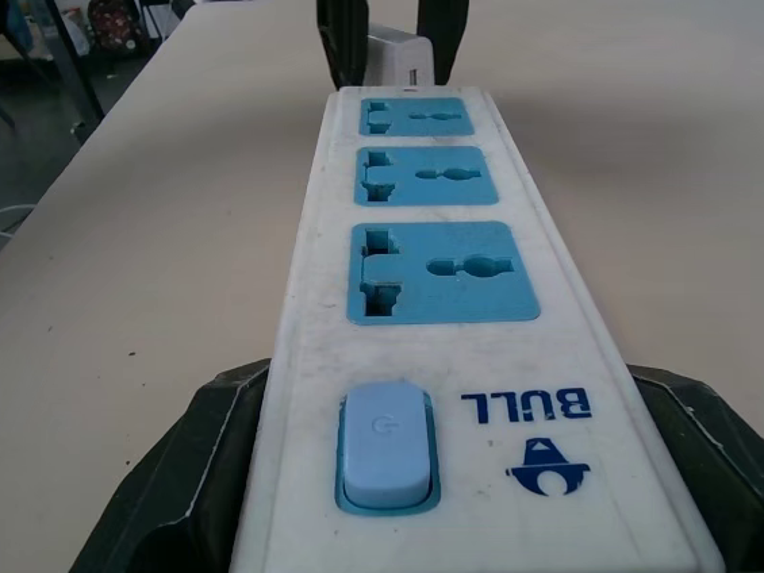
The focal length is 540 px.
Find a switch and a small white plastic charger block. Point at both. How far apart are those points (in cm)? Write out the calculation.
Switch: pixel (384, 435), depth: about 6.6 cm
Small white plastic charger block: pixel (399, 54), depth: about 21.6 cm
Offset across the image: about 12.4 cm
Depth offset = 21.6 - 6.6 = 15.0 cm
Distance = sqrt(offset across the image^2 + depth offset^2) = sqrt(12.4^2 + 15.0^2) = 19.5 cm
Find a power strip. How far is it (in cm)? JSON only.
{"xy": [460, 445], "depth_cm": 6.8}
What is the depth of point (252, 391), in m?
0.08
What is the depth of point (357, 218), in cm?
11.4
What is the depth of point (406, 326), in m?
0.09
